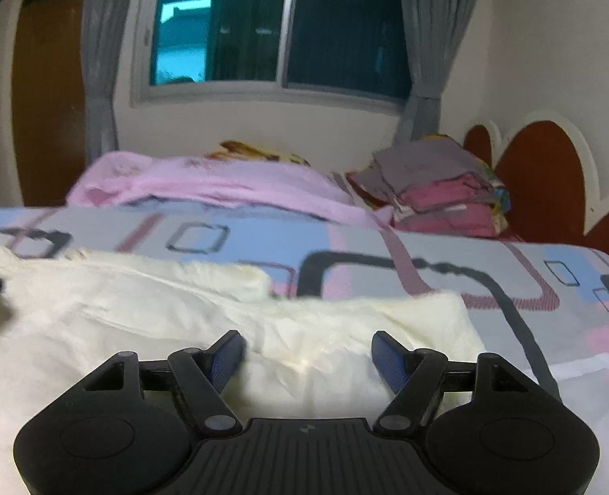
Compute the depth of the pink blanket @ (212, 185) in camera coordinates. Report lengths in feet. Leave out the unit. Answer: 1.8
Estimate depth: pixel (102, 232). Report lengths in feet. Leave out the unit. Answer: 1.1
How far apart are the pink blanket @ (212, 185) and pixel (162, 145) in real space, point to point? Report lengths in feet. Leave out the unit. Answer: 4.3
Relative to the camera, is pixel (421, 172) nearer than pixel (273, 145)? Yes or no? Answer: Yes.
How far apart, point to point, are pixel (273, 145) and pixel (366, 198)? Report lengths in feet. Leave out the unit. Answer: 2.1
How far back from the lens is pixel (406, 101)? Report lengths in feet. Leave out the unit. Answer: 5.1
